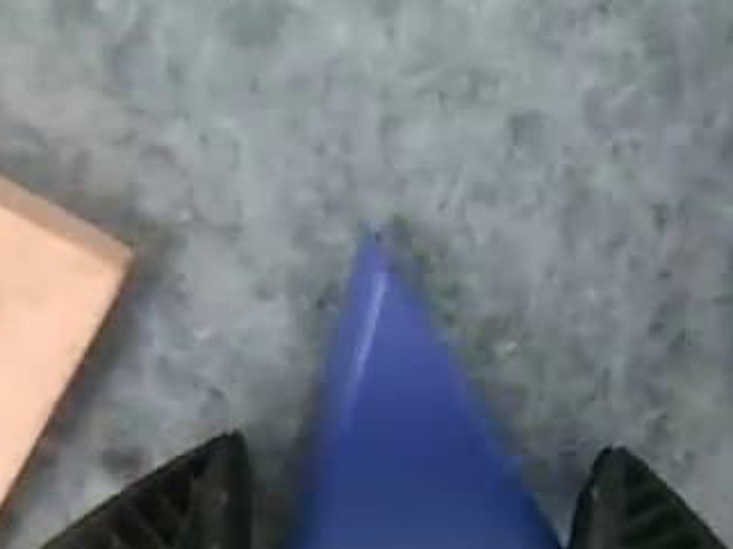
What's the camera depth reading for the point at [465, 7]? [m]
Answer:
0.115
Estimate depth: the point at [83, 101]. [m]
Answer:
0.111
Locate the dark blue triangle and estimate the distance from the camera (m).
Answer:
[383, 518], 0.121 m
